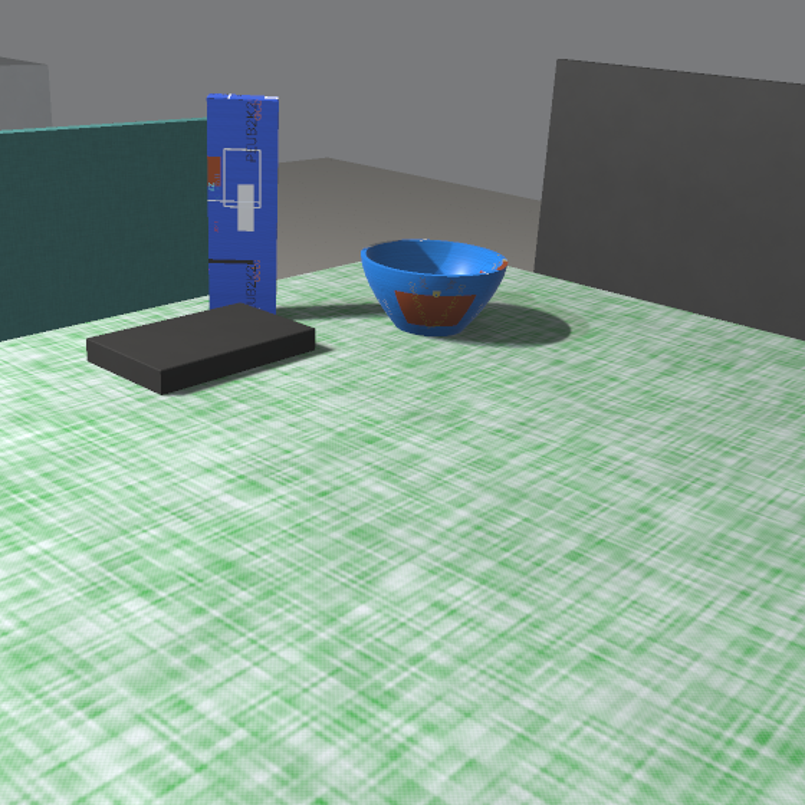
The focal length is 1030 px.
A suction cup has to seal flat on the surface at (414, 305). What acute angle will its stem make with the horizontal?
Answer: around 29 degrees
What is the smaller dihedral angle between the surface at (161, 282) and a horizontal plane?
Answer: around 90 degrees
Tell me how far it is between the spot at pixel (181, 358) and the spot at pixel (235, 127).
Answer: around 22.4 cm
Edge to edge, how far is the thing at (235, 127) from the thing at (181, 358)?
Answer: around 0.8 cm
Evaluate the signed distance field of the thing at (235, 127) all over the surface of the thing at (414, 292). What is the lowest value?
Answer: around 7.5 cm
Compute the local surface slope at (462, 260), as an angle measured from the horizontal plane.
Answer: around 70 degrees
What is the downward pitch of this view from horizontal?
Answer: around 22 degrees
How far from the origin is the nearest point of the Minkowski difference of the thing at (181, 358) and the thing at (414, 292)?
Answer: around 7.6 cm
